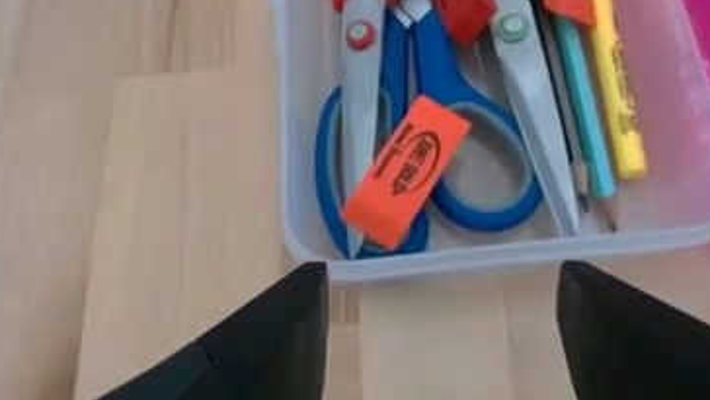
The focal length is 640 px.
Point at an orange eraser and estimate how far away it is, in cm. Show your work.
Position in the image: (410, 162)
Edges: (365, 235), (445, 108)
Apparent span = sqrt((445 - 365)**2 + (235 - 108)**2) = 150 px
Actual span ~ 4.9 cm
Depth = focal length * actual span / apparent span = 640 * 4.9 / 150 = 20.9 cm
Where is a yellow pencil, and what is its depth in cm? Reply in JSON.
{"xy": [605, 38], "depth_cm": 22.5}
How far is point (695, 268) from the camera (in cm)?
20.3
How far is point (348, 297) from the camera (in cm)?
20.7
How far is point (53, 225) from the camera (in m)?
0.225
